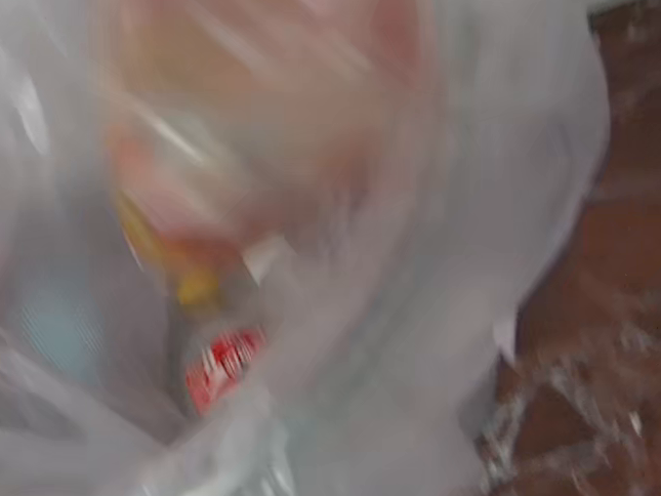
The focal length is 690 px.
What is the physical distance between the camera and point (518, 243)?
0.179 meters

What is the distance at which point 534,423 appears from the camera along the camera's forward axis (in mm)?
425

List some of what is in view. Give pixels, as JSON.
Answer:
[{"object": "red-labelled bottle", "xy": [222, 358]}]

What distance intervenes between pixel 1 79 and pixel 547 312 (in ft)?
1.070

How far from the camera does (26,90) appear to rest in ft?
1.074

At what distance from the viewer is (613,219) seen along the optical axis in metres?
0.457

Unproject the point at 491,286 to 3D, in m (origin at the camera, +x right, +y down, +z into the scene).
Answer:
(0.034, 0.009, 0.177)

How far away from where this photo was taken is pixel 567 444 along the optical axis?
417 mm

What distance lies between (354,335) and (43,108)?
0.247 meters

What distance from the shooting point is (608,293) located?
44.2 centimetres

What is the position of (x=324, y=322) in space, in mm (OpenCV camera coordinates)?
(-3, 16, 161)

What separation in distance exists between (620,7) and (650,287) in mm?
173

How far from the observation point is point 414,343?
0.559 feet

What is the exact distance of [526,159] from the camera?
0.178 meters
